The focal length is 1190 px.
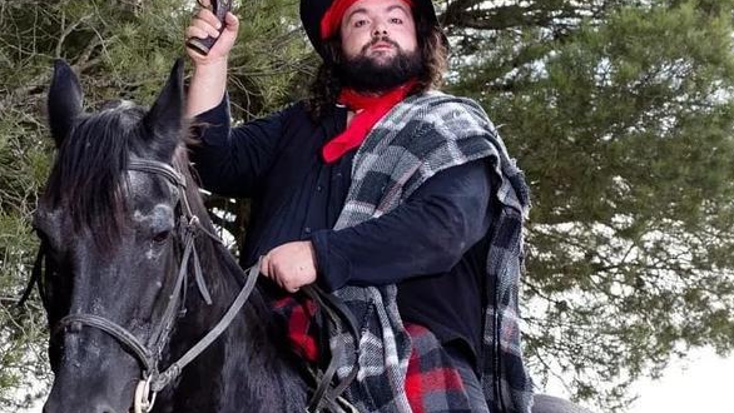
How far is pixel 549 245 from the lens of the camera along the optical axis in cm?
1113

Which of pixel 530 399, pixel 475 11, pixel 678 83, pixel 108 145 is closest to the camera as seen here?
pixel 108 145

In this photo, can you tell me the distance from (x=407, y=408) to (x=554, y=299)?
8.96 meters

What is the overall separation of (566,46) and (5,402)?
17.7 feet

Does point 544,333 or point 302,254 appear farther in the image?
point 544,333

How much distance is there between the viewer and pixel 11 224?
22.3 ft

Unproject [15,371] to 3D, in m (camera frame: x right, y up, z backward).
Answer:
(-2.22, -1.04, -7.45)

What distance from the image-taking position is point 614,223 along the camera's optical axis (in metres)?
11.0

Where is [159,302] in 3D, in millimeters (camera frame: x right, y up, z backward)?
(-387, -179, -2210)

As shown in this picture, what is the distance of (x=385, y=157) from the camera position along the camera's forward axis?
2.82 meters

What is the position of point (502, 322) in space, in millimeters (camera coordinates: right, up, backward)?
(333, -284, -2953)

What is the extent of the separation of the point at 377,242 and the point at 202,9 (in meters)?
0.90

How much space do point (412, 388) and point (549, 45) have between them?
843cm

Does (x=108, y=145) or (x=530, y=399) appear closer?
(x=108, y=145)

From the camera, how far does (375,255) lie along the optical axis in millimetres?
2559

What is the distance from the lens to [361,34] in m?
3.16

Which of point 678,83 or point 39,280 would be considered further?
point 678,83

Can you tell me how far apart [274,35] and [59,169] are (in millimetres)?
5821

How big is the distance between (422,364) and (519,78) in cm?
837

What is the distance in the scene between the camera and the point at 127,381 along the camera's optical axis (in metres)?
2.10

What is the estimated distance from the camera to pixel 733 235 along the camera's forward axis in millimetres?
11057

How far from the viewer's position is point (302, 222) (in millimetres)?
2885

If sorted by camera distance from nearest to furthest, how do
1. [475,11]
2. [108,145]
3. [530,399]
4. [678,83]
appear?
1. [108,145]
2. [530,399]
3. [678,83]
4. [475,11]
